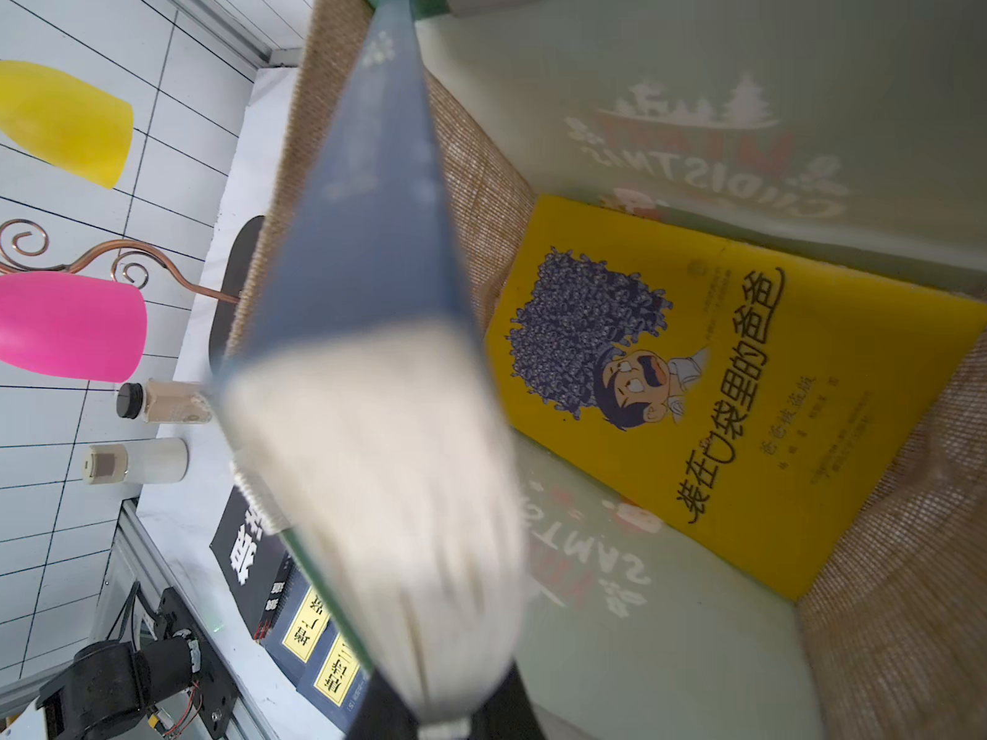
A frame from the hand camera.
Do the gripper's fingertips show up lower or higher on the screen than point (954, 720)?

The gripper's fingertips are higher in the photo.

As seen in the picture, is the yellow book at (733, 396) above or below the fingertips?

In the picture, the yellow book at (733, 396) is above the fingertips.

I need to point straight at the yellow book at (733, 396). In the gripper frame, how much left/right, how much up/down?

It's 6.0 inches right and 0.9 inches down in the gripper's frame.

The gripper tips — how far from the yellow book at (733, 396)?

The gap is 7.9 inches.

